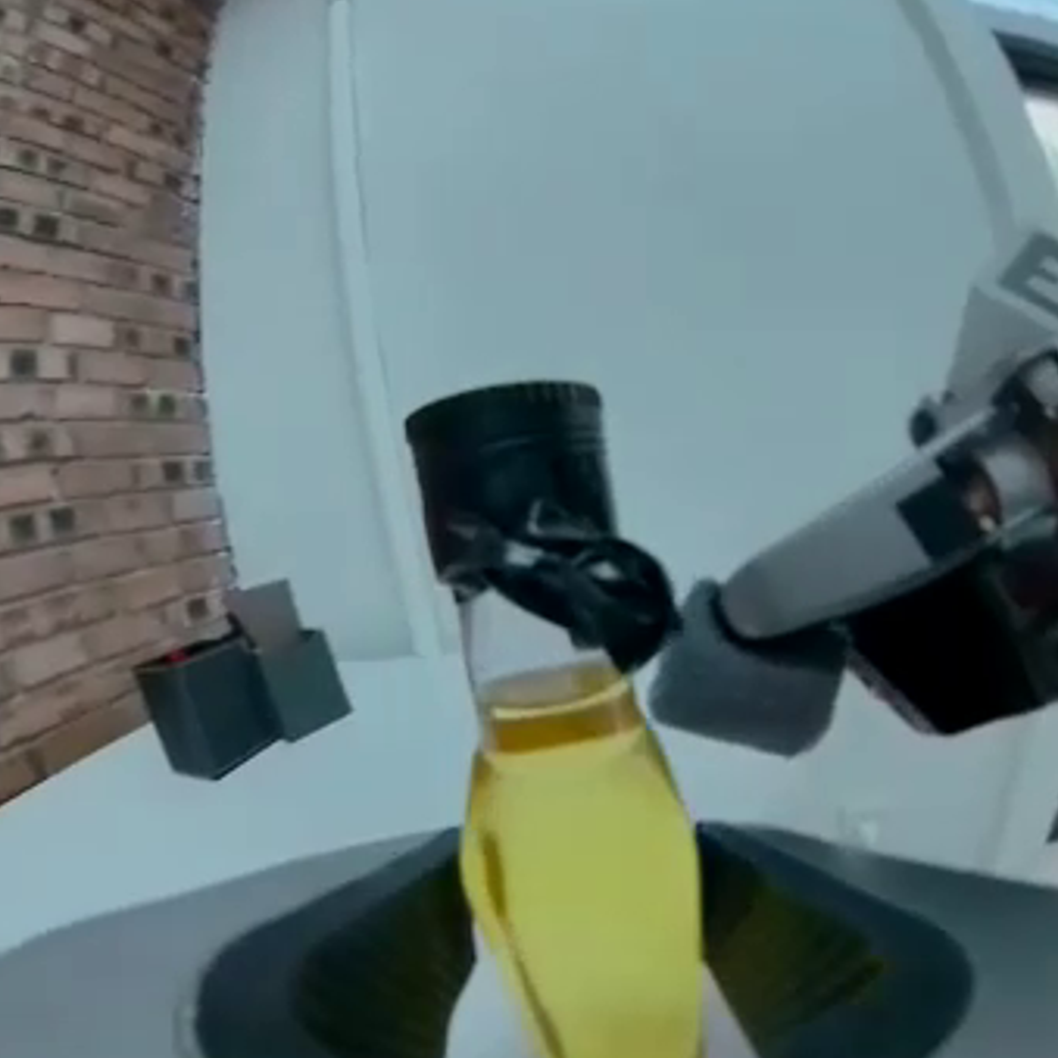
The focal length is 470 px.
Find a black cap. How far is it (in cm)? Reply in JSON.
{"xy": [513, 472], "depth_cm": 7.7}
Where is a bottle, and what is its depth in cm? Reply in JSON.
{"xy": [585, 919], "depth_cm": 8.2}
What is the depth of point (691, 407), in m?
0.533
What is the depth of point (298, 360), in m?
0.624
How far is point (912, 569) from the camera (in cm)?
11.3
